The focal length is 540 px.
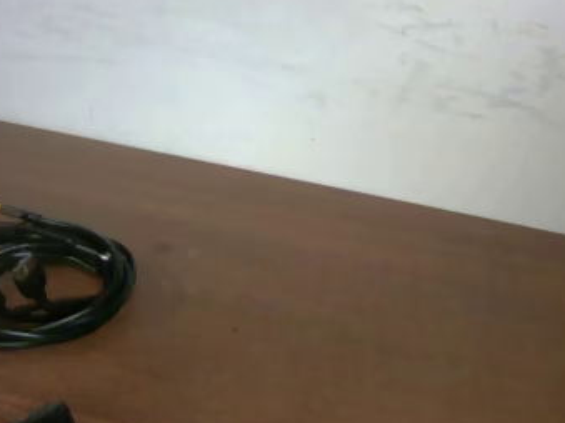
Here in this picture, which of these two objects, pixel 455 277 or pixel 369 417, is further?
pixel 455 277

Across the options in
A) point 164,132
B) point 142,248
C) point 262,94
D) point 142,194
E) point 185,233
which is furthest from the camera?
point 164,132

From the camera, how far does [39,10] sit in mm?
632

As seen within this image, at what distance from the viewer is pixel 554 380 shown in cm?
36.9

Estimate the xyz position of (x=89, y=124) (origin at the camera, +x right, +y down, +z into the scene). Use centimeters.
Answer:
(-22.7, -10.3, 67.8)

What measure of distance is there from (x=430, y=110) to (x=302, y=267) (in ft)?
0.778

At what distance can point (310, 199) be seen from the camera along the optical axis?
0.599 m

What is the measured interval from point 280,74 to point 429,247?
0.246 metres

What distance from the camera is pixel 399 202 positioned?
2.025ft

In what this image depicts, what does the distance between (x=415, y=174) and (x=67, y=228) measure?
0.367 m

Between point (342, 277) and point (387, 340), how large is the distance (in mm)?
86

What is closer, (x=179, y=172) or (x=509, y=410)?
(x=509, y=410)

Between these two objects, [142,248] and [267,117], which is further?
[267,117]

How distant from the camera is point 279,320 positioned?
0.401 meters

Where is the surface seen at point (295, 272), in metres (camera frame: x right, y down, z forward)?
(0.013, 0.052, 0.463)

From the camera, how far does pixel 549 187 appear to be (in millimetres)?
580

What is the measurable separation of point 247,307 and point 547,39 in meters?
0.396

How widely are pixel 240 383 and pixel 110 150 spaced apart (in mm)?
396

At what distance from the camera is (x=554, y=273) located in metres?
0.508

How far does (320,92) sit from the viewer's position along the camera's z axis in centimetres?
59.7

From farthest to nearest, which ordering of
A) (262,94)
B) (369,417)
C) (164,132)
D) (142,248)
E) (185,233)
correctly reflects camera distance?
1. (164,132)
2. (262,94)
3. (185,233)
4. (142,248)
5. (369,417)

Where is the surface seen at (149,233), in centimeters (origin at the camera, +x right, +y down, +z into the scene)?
(-11.6, 2.0, 49.5)

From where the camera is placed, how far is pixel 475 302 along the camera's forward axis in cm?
45.1
